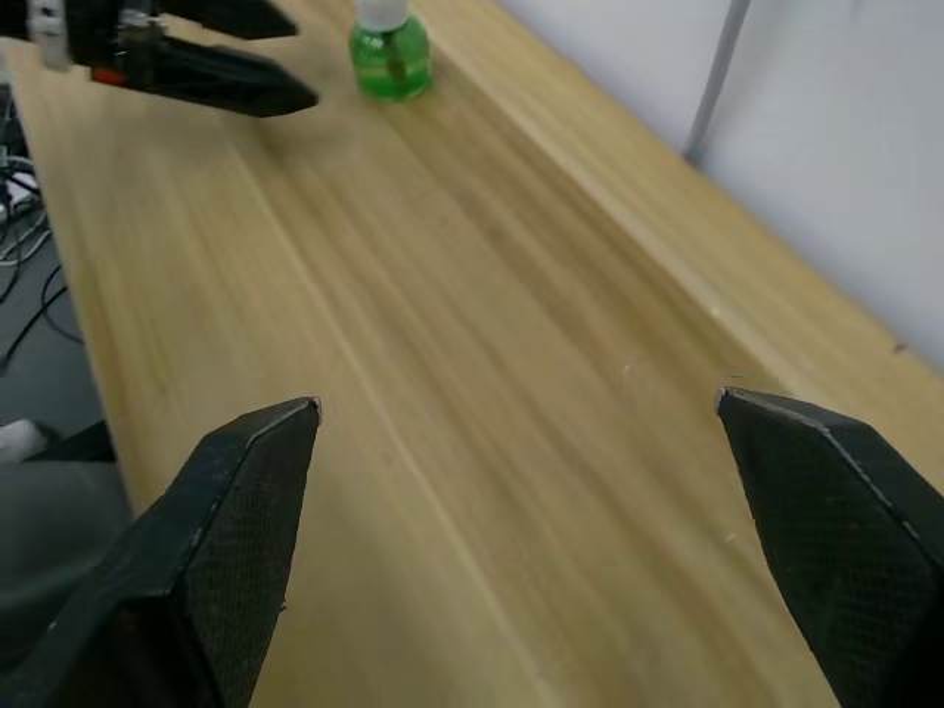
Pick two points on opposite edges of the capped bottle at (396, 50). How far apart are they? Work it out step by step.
True span ≈ 4.7 cm
Edge pixels: (350, 50), (429, 50)
Span in pixels = 429 - 350 = 79 px
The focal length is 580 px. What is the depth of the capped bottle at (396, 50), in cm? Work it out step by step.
Depth = focal length * true span / span in pixels = 580 * 4.7 / 79 = 34.5 cm
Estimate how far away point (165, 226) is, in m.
0.297
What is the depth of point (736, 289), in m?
0.259
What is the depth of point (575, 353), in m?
0.244
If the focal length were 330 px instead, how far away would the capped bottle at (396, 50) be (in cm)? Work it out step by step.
Depth = focal length * true span / span in pixels = 330 * 4.7 / 79 = 19.6 cm
